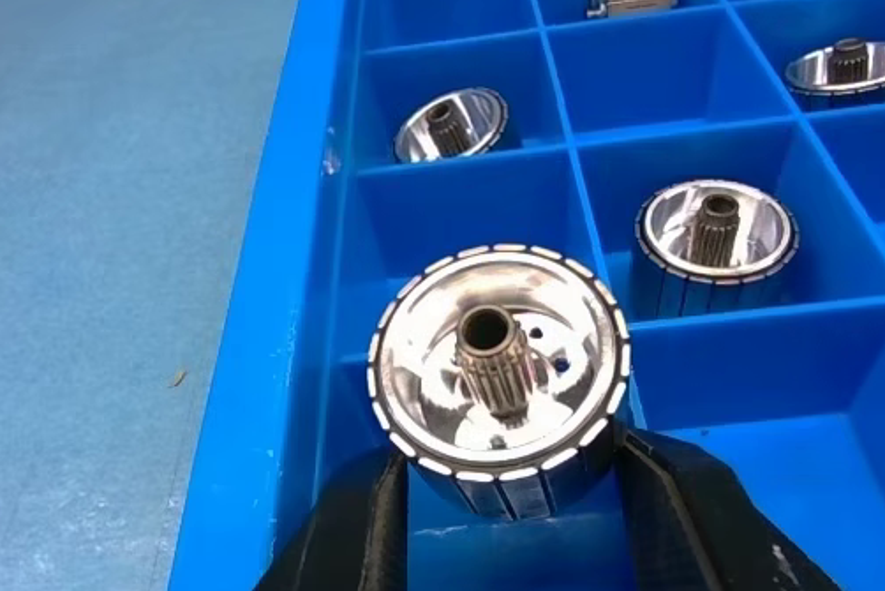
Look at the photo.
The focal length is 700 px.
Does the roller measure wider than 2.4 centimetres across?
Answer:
Yes.
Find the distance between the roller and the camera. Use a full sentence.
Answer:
The camera's distance to the roller comes out to 9.7 centimetres.
